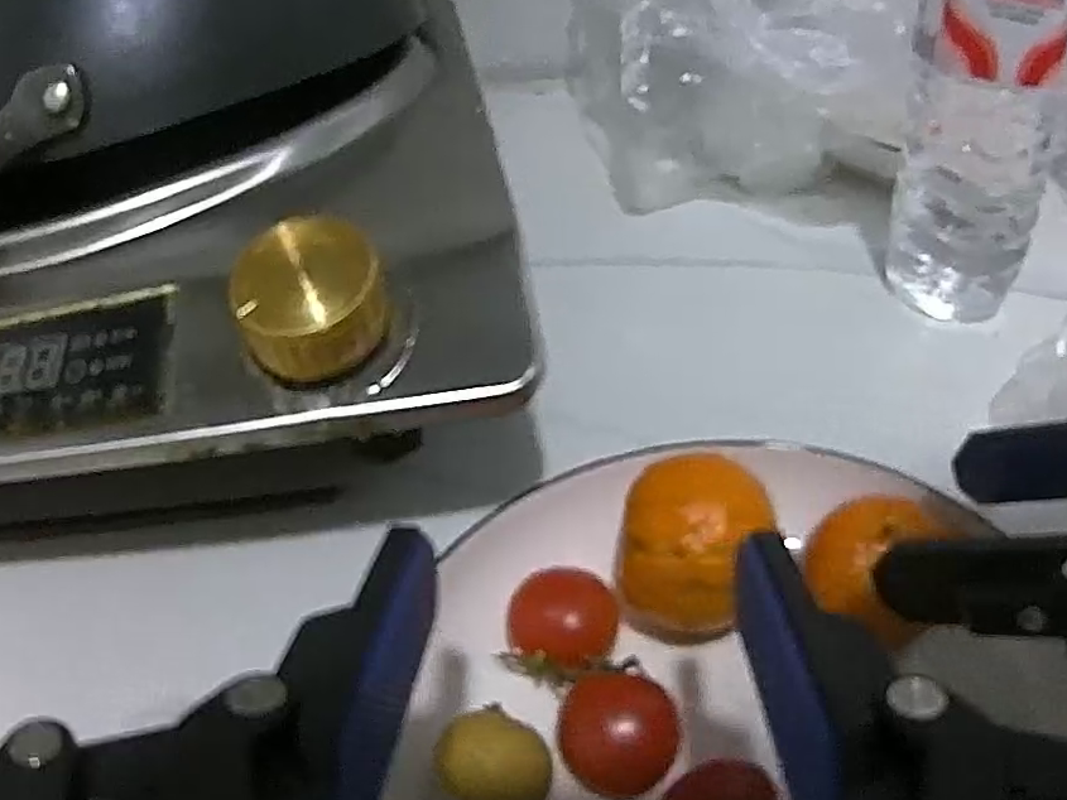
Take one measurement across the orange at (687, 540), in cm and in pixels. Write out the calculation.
Real size ~ 4.6 cm
Opposite edges: (648, 631), (725, 457)
Size in the image = sqrt((725 - 648)**2 + (631 - 457)**2) = 190 px
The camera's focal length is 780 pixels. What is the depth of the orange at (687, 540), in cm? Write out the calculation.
Distance from the camera = focal length * real size / size in the image = 780 * 4.6 / 190 = 18.9 cm
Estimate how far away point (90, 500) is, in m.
0.229
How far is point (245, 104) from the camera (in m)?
0.276
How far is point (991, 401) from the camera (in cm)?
26.7
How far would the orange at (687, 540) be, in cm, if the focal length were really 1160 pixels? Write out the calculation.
Distance from the camera = focal length * real size / size in the image = 1160 * 4.6 / 190 = 28.1 cm
